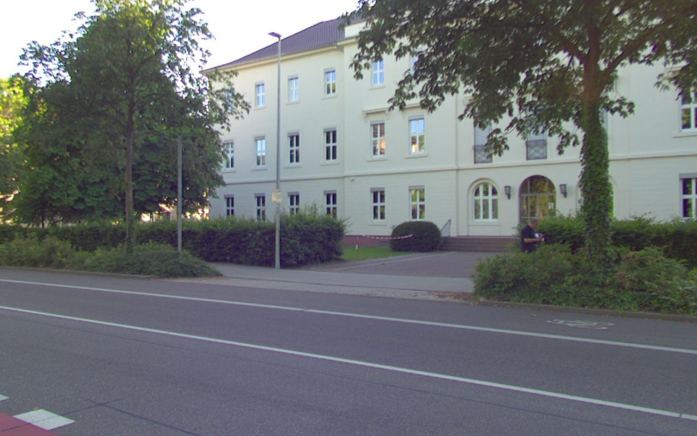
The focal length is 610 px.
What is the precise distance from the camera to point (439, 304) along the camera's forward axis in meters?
12.7

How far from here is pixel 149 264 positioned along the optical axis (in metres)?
18.2

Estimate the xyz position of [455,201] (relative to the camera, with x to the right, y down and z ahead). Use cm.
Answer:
(590, -94, 3553)

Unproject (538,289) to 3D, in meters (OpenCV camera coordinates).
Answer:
(3.61, 1.34, 12.52)

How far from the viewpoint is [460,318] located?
10512mm

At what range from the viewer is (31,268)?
21038 millimetres

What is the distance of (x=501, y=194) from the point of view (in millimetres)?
34332

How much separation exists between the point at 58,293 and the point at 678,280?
12.5 m

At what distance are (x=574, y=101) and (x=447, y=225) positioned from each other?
20648 mm

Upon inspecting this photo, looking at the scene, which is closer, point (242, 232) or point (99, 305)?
point (99, 305)

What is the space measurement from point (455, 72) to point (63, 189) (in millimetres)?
24750

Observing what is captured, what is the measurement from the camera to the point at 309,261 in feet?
77.4

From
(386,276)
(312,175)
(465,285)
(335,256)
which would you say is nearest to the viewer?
(465,285)

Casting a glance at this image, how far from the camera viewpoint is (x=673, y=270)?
480 inches

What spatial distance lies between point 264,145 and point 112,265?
25441mm

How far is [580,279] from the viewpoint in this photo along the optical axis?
40.1ft

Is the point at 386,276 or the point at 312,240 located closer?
the point at 386,276

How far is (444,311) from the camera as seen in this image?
1151cm

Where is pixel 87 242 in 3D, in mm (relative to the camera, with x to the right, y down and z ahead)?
(-12598, 1155, 28092)

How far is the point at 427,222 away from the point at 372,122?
7084mm

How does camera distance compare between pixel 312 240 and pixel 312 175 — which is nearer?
pixel 312 240

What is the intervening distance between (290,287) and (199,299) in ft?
12.9

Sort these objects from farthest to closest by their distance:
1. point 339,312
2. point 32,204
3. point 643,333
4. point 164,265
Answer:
1. point 32,204
2. point 164,265
3. point 339,312
4. point 643,333
